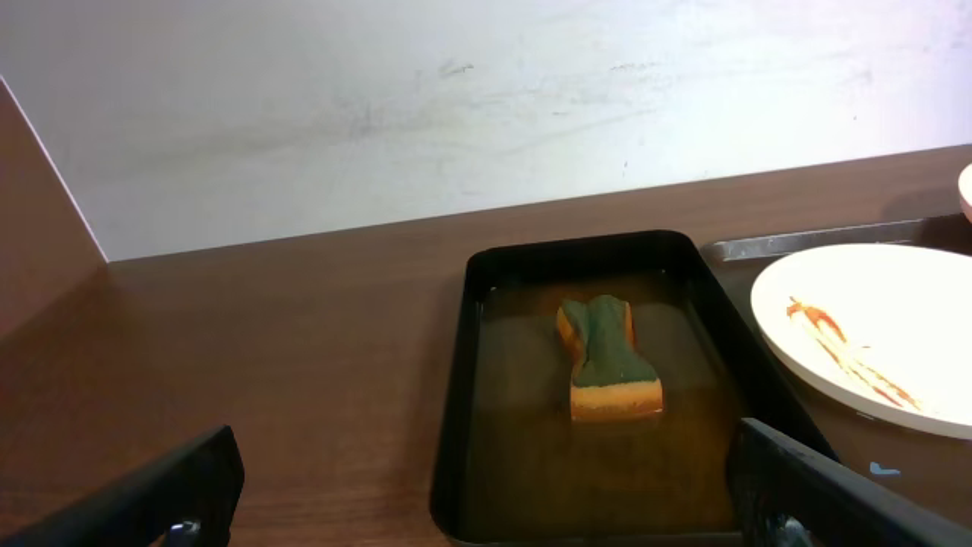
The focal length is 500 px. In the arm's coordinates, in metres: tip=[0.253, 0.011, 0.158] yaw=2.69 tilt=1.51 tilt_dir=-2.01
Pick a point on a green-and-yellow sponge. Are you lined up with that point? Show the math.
Green-and-yellow sponge: at (608, 363)
Where the gripper would land, going straight down: below the image
Gap right in the image: about 0.057 m
Gap up in the image: about 0.180 m
Image right, in the arm's axes = (cos(yaw), sin(yaw)) = (cos(2.69), sin(2.69)) = (-0.900, 0.436)
Image up, in the arm's axes = (-sin(yaw), cos(yaw)) = (-0.436, -0.900)
Move = gap right * image right + gap up * image up = 0.057 * (-0.900, 0.436) + 0.180 * (-0.436, -0.900) = (-0.130, -0.137) m
Goal = tip + move = (0.253, 0.011) + (-0.130, -0.137) = (0.123, -0.126) m
Distance to move = sqrt((-0.130)^2 + (-0.137)^2) = 0.189 m
Lined up (within 0.02 m)? 0.189 >= 0.02, so no
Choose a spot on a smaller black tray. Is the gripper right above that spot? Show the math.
Smaller black tray: at (456, 395)
Where the gripper would land, going straight down: below the image
Gap right in the image: about -0.042 m
Gap up in the image: about 0.173 m
Image right, in the arm's axes = (cos(yaw), sin(yaw)) = (cos(2.69), sin(2.69)) = (-0.900, 0.436)
Image up, in the arm's axes = (-sin(yaw), cos(yaw)) = (-0.436, -0.900)
Move = gap right * image right + gap up * image up = -0.042 * (-0.900, 0.436) + 0.173 * (-0.436, -0.900) = (-0.038, -0.174) m
Goal = tip + move = (0.253, 0.011) + (-0.038, -0.174) = (0.215, -0.163) m
Distance to move = sqrt((-0.038)^2 + (-0.174)^2) = 0.178 m
Lined up (within 0.02 m)? 0.178 >= 0.02, so no
